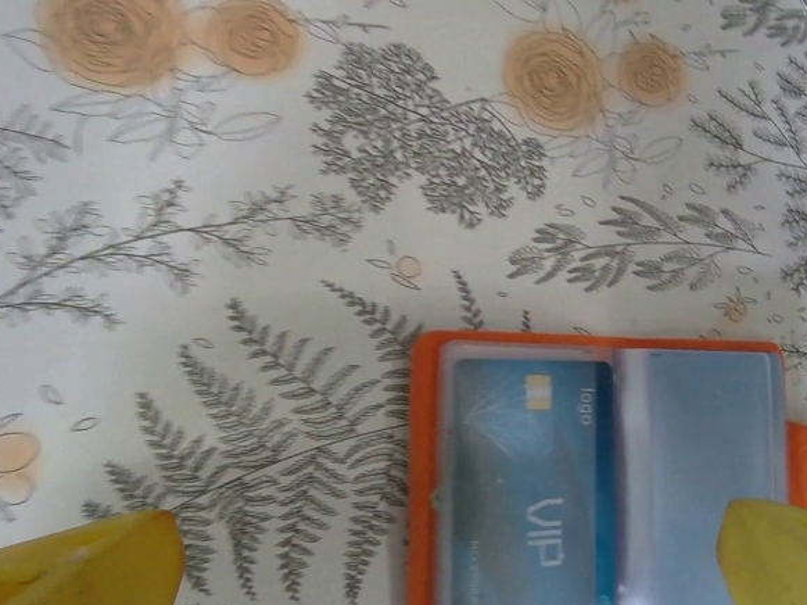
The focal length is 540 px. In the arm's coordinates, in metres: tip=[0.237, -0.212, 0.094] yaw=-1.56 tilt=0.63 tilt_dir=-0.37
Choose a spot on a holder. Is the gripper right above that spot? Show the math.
Holder: pixel (423, 486)
Where the gripper would land: (380, 474)
Gap right in the picture ≈ 0.012 m
Gap up in the picture ≈ -0.003 m
Picture right, in the arm's axes = (cos(yaw), sin(yaw)) = (cos(-1.56), sin(-1.56)) = (0.011, -1.000)
Picture up, in the arm's axes = (-sin(yaw), cos(yaw)) = (1.000, 0.011)
Move = gap right · picture right + gap up · picture up = 0.012 · (0.011, -1.000) + (-0.003) · (1.000, 0.011) = (-0.003, -0.012) m
Goal = tip + move = (0.237, -0.212) + (-0.003, -0.012) = (0.234, -0.224) m
Length of the move = √((-0.003)² + (-0.012)²) = 0.012 m
Lined up (within 0.02 m)? 0.012 < 0.02, so yes
